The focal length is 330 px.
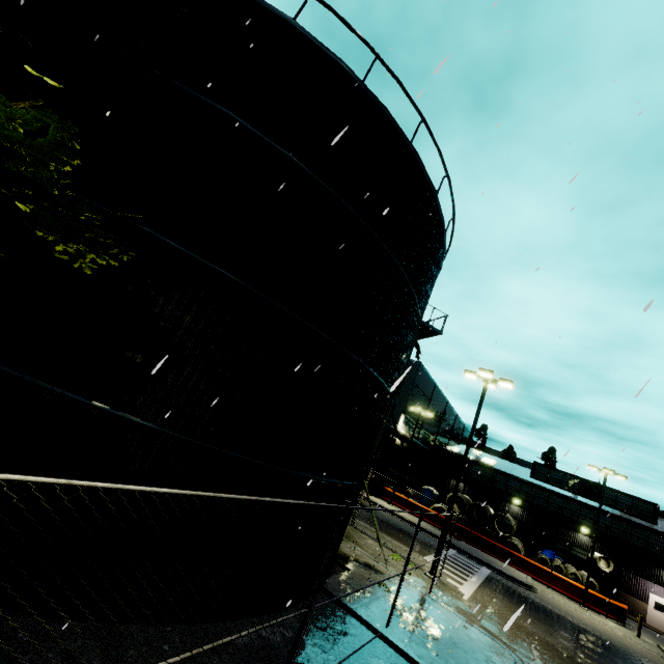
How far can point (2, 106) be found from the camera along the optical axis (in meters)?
2.34

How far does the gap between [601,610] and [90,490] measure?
114 ft

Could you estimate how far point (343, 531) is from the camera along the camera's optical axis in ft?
37.4

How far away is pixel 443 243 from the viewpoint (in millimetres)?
12656

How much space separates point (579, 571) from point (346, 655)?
3636 centimetres

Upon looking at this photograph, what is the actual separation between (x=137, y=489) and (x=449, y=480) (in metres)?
43.5

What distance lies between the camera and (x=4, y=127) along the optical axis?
106 inches

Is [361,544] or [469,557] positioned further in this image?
[469,557]

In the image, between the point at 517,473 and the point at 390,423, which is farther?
the point at 517,473

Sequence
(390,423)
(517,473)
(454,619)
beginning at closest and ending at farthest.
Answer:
(454,619), (390,423), (517,473)

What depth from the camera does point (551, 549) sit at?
32.9m

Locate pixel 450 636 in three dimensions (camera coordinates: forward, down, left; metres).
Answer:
(9.83, 9.01, -3.52)

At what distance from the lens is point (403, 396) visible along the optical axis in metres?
36.9

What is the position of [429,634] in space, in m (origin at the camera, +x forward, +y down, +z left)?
(9.36, 8.53, -2.73)

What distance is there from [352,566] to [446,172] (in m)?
14.1

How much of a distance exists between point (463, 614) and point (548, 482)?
107ft

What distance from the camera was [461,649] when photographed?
366 inches

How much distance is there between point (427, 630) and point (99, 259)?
12341 mm

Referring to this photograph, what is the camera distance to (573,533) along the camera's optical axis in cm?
3269

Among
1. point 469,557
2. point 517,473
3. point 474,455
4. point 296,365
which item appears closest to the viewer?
point 296,365

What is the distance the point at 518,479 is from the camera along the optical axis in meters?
36.6

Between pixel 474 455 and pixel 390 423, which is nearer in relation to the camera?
pixel 390 423

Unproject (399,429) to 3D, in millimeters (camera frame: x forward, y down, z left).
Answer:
(34844, 10181, -7132)
